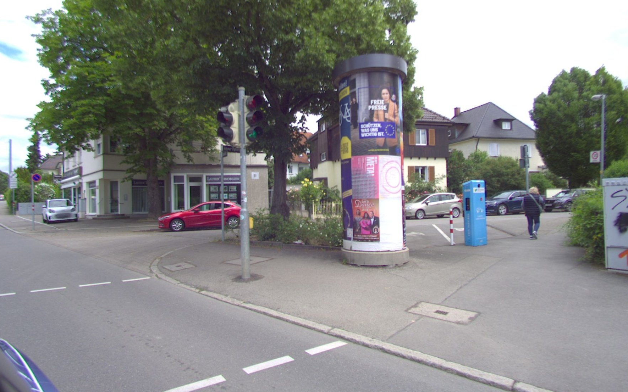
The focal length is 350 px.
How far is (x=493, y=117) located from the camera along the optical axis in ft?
131

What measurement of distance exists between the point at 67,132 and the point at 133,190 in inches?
245

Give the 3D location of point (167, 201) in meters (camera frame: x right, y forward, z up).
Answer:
(-10.36, 24.88, -0.40)

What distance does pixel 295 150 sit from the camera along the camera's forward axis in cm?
1047

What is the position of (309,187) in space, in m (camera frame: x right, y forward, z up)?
(-0.31, 22.90, 0.55)

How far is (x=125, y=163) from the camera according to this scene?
24826mm

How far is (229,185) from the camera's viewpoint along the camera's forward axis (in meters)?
23.2

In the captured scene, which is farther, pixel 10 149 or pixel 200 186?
pixel 10 149

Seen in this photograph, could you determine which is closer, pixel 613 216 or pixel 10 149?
pixel 613 216

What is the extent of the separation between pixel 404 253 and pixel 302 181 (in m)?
38.7

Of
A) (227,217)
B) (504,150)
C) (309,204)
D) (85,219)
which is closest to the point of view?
(227,217)

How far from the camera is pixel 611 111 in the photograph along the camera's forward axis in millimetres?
28277

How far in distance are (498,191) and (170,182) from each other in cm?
2366

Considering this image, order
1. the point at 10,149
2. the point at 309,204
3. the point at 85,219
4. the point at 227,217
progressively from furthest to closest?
the point at 10,149 > the point at 85,219 > the point at 309,204 > the point at 227,217

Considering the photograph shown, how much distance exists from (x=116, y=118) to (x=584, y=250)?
2160 centimetres

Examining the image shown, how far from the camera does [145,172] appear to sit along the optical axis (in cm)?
2103

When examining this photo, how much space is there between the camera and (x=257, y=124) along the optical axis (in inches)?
253

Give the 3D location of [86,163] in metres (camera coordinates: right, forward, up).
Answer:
(-17.51, 26.90, 2.42)

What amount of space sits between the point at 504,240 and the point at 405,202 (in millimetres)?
6686

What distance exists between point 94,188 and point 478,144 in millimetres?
35565

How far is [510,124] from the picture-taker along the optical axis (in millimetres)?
38923

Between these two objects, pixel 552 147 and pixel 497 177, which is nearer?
pixel 497 177

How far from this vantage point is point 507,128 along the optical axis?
39.2m
